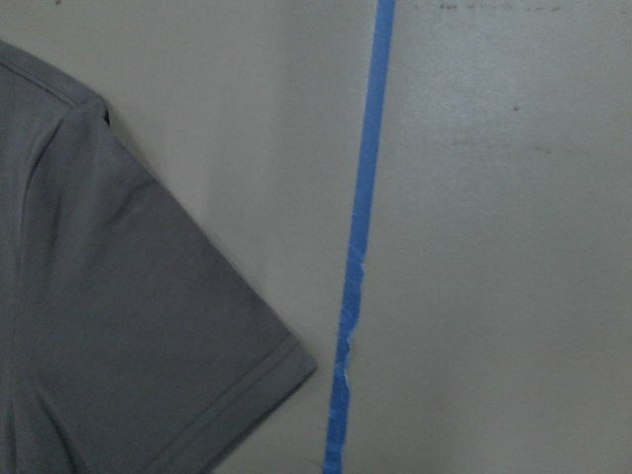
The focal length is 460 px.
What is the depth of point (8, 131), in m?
0.292
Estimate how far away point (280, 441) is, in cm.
23.9
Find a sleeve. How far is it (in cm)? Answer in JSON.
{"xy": [156, 355], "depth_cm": 25.6}
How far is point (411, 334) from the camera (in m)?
0.237
